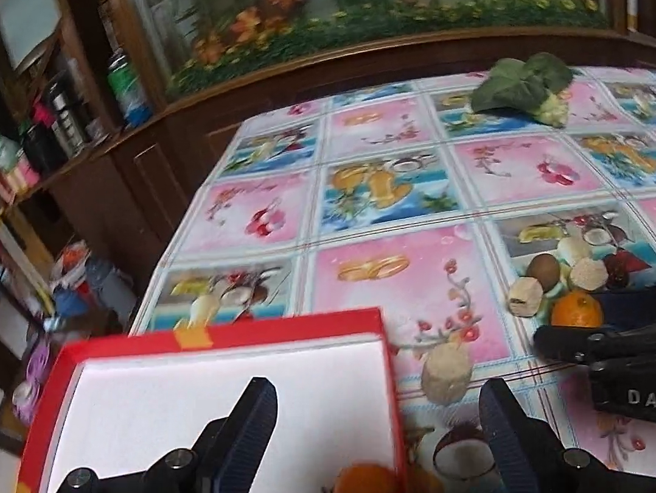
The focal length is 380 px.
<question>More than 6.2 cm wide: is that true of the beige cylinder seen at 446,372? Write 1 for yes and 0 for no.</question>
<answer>0</answer>
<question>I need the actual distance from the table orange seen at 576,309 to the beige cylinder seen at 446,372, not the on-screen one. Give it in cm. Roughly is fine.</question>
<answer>8 cm</answer>
